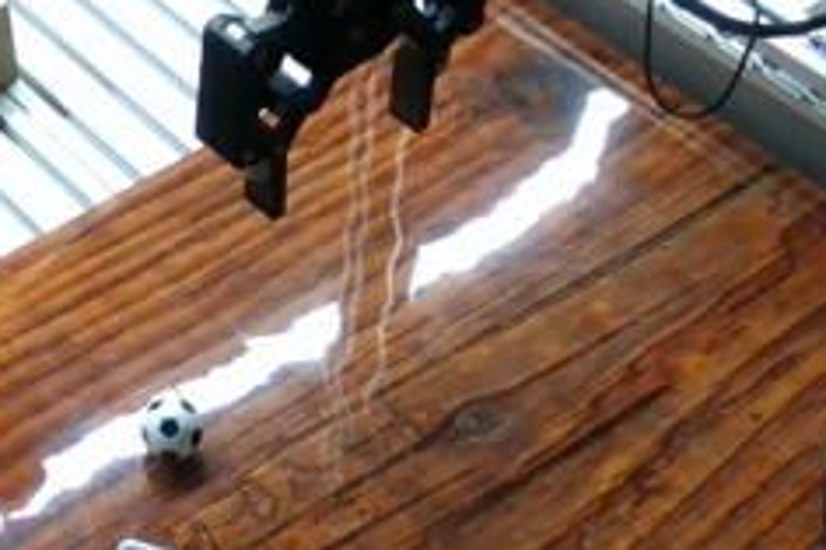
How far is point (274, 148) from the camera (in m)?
0.684
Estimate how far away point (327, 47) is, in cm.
66.2
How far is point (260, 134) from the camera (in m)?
0.681
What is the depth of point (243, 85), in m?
0.645
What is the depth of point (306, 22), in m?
0.649
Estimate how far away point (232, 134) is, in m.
0.662
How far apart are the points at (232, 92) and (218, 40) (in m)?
0.021
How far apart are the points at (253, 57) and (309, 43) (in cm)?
3.3
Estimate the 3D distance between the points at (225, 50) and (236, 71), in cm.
0.9
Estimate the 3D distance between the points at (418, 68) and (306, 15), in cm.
10.2
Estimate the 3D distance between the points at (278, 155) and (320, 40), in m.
0.054
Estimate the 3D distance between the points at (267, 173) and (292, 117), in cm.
3.1
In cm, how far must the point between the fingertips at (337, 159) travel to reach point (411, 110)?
4.4
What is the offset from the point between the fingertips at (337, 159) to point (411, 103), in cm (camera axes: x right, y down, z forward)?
3.4, -2.8, 0.8
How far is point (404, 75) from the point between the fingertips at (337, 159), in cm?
5.0
